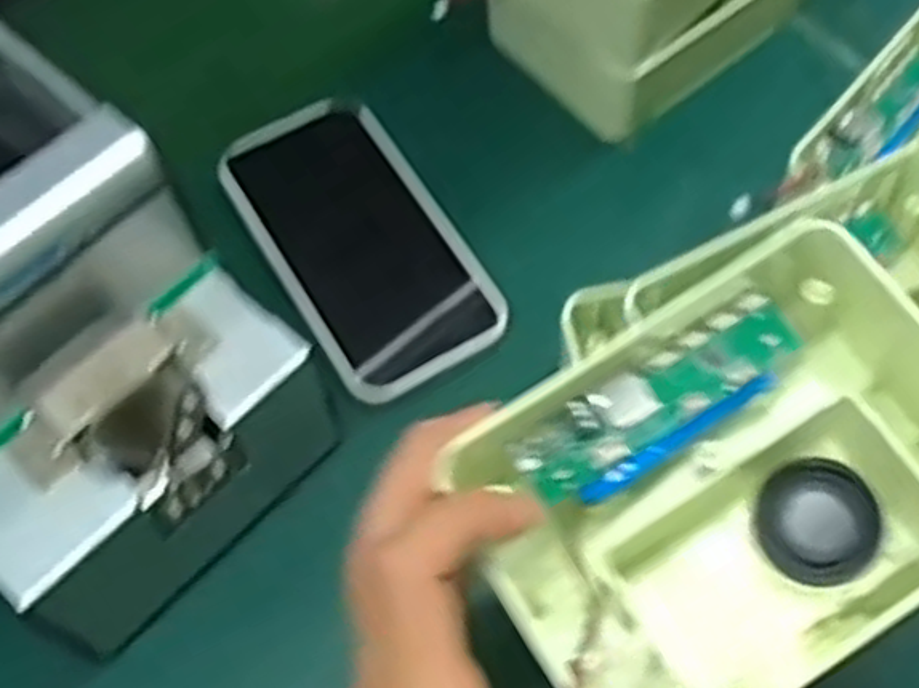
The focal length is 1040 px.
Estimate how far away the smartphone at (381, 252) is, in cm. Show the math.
Edge pixels: (284, 116), (443, 372)
Actual size across the view: about 13.5 cm
Size in the image = sqrt((443 - 284)^2 + (372 - 116)^2) = 301 px
Depth = focal length * actual size / size in the image = 1040 * 13.5 / 301 = 46.6 cm
